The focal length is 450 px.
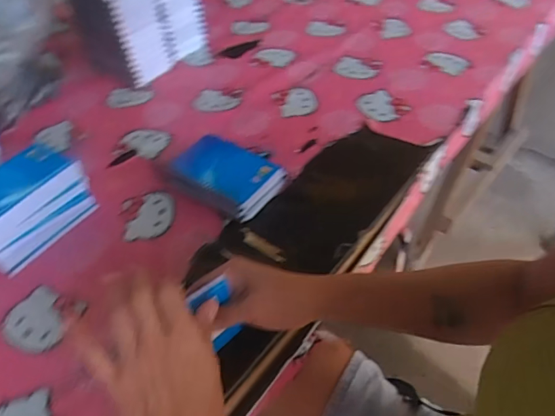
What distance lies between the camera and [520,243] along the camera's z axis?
1.72 meters

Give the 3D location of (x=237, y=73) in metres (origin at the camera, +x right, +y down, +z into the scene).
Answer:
(-0.074, -0.248, 0.823)

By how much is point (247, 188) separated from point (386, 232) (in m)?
0.20

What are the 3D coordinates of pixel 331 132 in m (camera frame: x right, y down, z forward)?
(0.083, -0.117, 0.694)

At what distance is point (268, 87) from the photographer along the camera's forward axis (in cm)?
78.9

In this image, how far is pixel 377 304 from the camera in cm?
43.7

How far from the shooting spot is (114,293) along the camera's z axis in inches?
14.23

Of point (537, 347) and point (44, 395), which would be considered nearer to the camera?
point (537, 347)

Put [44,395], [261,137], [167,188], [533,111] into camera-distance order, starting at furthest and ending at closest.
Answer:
[533,111]
[261,137]
[167,188]
[44,395]

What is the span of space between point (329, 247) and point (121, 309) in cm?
27.3

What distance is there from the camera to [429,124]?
0.70m

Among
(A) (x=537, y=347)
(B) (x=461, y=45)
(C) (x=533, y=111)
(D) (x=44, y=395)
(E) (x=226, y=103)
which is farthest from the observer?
(C) (x=533, y=111)

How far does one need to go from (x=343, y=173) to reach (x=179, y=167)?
0.726ft

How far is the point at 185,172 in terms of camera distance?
22.78 inches

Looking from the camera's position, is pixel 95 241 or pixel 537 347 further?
pixel 95 241

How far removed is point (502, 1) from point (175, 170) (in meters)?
0.89

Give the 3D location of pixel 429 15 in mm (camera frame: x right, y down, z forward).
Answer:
(331, -420, 989)

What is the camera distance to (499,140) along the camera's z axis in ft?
6.28

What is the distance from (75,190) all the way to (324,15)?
28.48 inches

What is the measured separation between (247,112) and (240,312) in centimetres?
41.6

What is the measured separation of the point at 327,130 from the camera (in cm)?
69.8

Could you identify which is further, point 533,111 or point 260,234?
point 533,111

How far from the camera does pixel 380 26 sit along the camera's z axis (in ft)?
3.12
